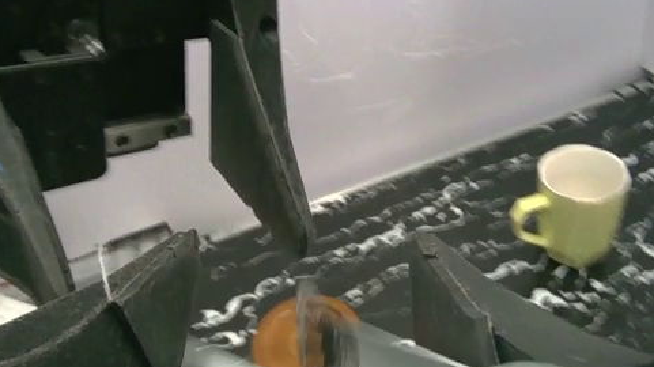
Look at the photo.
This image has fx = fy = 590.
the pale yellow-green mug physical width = 0.099 meters
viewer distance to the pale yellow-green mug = 0.556 meters
